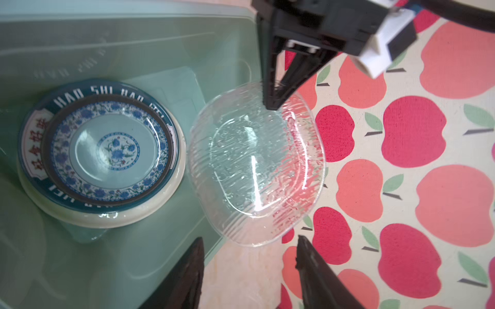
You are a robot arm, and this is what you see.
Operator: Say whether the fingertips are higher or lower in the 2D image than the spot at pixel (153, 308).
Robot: higher
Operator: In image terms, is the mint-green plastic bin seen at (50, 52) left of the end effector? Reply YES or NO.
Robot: YES
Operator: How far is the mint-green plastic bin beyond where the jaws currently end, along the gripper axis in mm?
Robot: 120
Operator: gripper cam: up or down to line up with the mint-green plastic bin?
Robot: up
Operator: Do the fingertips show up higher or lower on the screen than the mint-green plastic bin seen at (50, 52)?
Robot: lower
